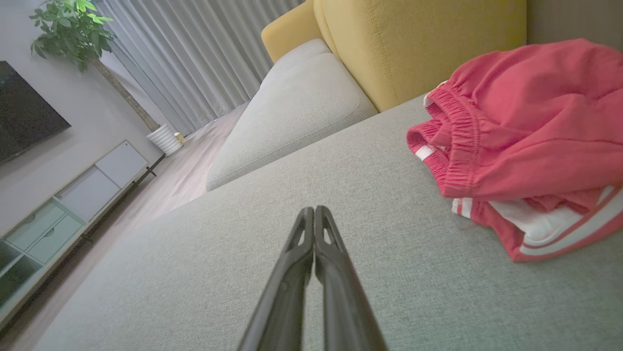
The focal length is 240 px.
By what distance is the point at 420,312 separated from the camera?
0.17m

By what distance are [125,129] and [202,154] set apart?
1.35 metres

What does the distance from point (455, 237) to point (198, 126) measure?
444.7 centimetres

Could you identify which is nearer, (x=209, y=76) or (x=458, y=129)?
(x=458, y=129)

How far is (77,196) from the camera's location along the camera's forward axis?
6.452ft

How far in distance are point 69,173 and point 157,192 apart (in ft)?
2.99

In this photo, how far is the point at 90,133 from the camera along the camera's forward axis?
8.414ft

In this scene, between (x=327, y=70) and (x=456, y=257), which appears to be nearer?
(x=456, y=257)

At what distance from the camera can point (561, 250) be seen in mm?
148

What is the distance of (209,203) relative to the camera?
18.83 inches

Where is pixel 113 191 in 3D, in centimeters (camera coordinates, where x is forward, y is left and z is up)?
(226.0, 190.7, 3.7)

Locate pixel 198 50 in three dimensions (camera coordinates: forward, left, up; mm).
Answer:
(3335, 1598, 2044)

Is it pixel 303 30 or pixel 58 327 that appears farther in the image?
pixel 303 30

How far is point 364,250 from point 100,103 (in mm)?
3837

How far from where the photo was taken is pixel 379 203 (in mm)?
253

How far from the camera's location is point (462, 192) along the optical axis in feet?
0.54

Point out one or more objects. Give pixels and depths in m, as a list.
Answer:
- plant (67, 33): 2.424 m
- low cabinet (73, 195): 1.939 m

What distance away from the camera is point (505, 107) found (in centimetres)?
16.8
